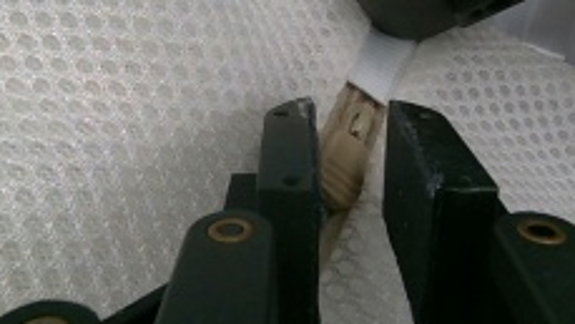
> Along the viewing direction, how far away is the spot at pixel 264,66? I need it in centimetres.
I'd estimate 11.8 centimetres.
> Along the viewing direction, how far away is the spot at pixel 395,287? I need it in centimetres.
I'd estimate 11.0 centimetres.
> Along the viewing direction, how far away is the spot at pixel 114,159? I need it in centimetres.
I'd estimate 10.2 centimetres.
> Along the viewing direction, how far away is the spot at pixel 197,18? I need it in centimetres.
I'd estimate 11.4 centimetres.
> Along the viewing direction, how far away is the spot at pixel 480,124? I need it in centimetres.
I'd estimate 13.7 centimetres.
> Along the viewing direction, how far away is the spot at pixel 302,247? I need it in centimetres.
I'd estimate 7.5 centimetres.
